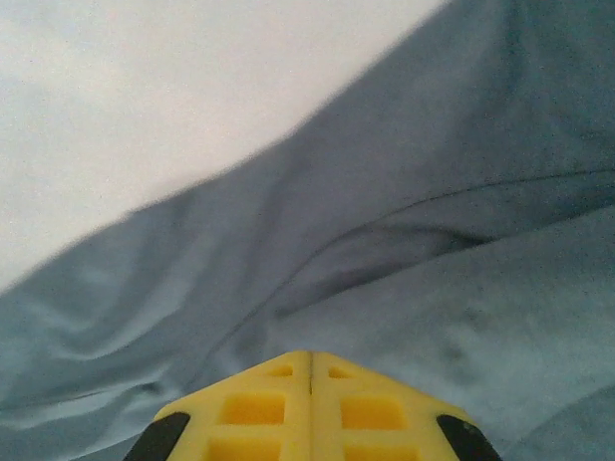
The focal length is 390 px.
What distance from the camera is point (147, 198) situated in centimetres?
23.1

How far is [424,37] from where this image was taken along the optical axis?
16.4cm

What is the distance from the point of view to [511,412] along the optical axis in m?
0.150

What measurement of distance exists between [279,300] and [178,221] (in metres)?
0.075

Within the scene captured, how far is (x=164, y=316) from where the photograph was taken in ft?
0.755

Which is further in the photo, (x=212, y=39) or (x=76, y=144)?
(x=76, y=144)

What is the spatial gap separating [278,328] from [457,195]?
0.102 meters

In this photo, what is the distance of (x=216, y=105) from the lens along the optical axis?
207mm

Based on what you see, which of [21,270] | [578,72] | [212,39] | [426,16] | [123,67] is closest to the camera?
[578,72]

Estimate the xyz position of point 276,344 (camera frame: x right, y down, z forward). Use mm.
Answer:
(-15, 55, 189)

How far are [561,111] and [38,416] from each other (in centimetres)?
37.3

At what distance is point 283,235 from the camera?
7.70 inches

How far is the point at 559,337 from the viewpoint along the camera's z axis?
139mm

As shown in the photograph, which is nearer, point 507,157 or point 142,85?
point 507,157

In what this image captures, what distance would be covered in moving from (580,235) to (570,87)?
0.181 feet

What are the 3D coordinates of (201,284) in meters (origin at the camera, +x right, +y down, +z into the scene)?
(-0.059, 0.030, 0.218)

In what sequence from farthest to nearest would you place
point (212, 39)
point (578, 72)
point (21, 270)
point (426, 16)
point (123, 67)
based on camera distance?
point (21, 270)
point (123, 67)
point (212, 39)
point (426, 16)
point (578, 72)

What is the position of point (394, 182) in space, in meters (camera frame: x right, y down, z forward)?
(0.038, -0.021, 0.172)

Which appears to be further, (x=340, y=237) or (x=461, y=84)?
(x=340, y=237)

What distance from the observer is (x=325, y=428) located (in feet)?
0.198

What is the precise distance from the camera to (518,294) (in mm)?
146

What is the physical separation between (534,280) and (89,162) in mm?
255

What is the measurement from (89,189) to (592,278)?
27.0cm
